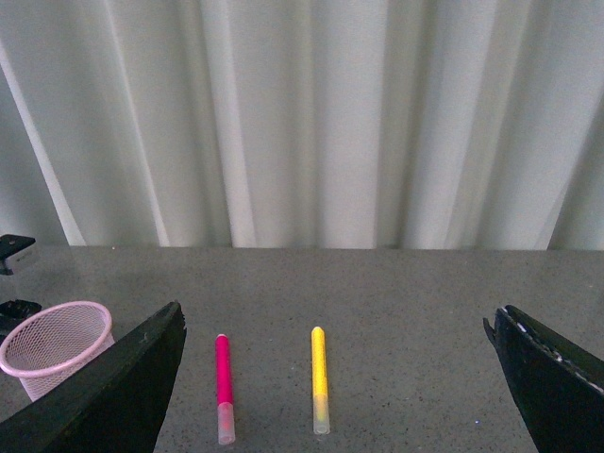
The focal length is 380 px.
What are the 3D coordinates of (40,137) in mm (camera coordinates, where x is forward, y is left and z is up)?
(544, 384, 137)

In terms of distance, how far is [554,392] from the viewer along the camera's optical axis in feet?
0.253

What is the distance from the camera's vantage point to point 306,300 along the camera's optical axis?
0.537 m

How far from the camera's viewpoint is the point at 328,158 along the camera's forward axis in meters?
0.585

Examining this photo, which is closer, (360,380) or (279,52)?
(360,380)

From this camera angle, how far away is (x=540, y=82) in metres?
0.535

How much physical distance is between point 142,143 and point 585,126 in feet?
2.135

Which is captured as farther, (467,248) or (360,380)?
(467,248)

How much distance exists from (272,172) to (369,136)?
6.25 inches

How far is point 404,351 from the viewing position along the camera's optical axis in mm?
451

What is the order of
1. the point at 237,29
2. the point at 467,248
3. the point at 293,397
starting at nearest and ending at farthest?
the point at 293,397 → the point at 237,29 → the point at 467,248

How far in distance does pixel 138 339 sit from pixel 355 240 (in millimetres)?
589

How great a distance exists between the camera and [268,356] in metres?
0.448

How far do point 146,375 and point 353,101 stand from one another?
51.1 centimetres

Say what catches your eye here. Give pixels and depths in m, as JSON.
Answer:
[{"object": "pink cup", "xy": [48, 344], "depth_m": 0.366}]

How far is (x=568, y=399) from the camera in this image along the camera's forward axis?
0.074m

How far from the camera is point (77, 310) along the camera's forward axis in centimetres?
37.2

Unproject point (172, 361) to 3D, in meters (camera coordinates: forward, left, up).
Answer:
(0.092, 0.032, -0.032)
